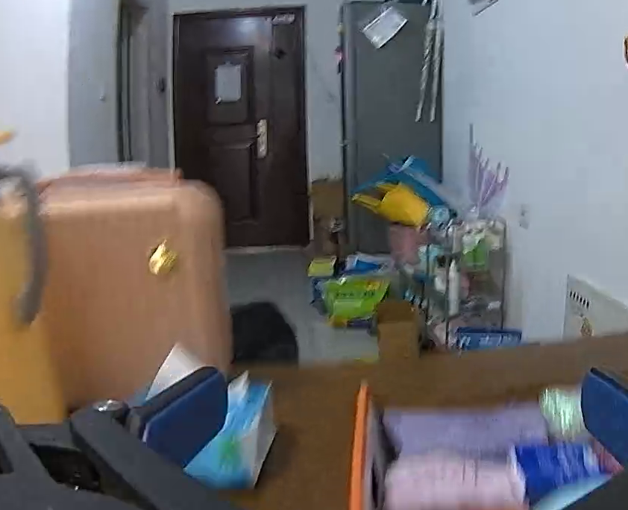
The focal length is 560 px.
Judging by depth only, is the surface at (407, 270) nearer to the viewer than the surface at (133, 103)? Write 1 for yes and 0 for no. Answer: 1
Work out how far the surface at (282, 48) is from the camera's viewpoint. Answer in feet. Answer: ~14.8 ft
How far off is the surface at (269, 29) from whoever took this picture, in feet? Answer: ~14.7 ft
I'm trying to tell which is farther from the camera, the surface at (592, 306) or the surface at (235, 388). Answer: the surface at (592, 306)
Looking at this photo, what's the depth of the surface at (283, 414), in feet? Answer: ~1.9 ft
